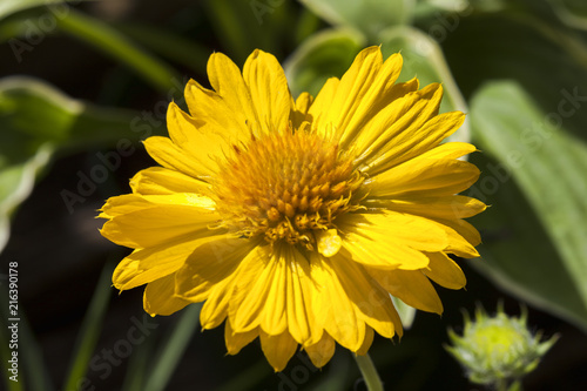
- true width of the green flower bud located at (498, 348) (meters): 0.025
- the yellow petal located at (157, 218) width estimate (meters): 0.009
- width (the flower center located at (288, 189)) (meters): 0.031
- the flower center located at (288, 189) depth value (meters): 0.212
